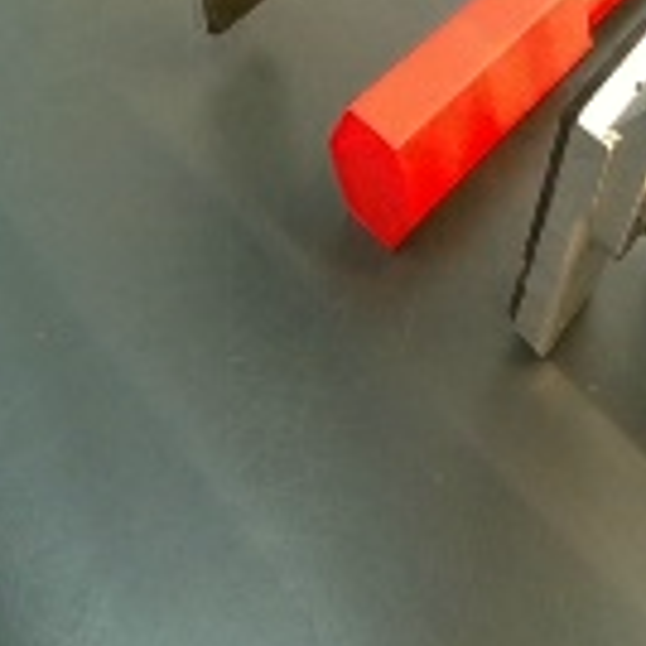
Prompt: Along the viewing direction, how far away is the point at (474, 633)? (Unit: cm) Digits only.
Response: 11.0

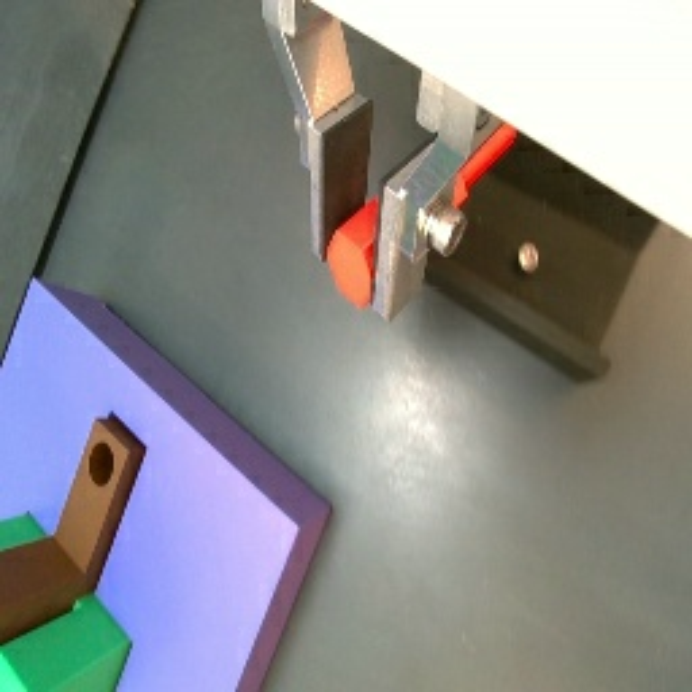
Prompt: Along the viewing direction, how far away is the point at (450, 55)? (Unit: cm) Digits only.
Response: 7.3

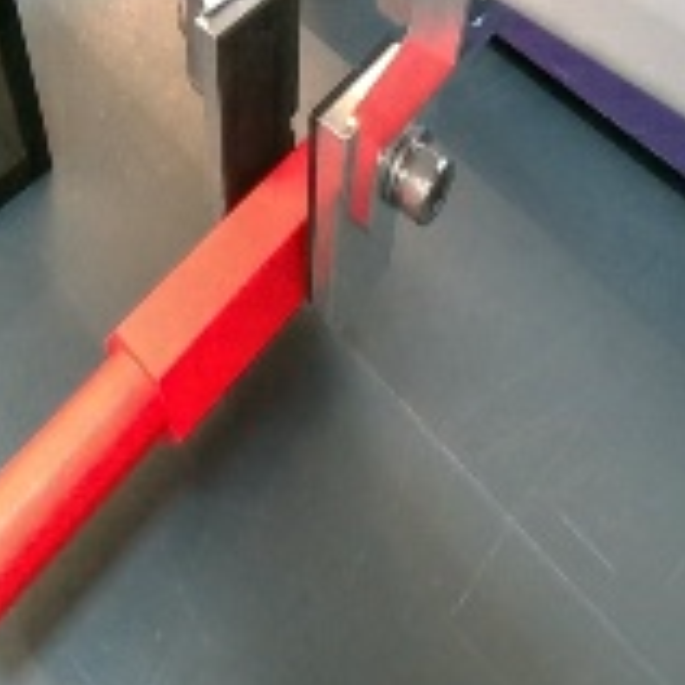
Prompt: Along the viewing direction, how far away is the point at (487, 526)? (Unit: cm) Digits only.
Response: 14.7

